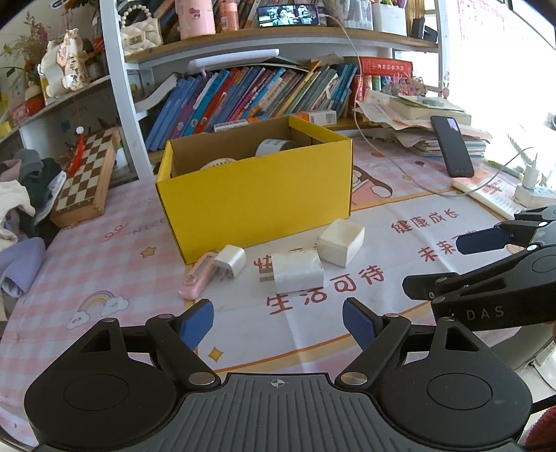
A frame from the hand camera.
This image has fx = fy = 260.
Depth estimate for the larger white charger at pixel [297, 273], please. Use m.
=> The depth is 0.259 meters.
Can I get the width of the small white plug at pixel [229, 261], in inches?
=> Around 1.3 inches, I'd say.
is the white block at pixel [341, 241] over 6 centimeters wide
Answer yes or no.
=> No
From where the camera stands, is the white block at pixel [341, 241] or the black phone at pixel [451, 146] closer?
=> Closer: the white block
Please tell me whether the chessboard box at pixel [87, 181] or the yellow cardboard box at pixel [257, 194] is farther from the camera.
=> I'd go with the chessboard box.
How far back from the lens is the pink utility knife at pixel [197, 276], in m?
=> I'd say 0.283 meters.
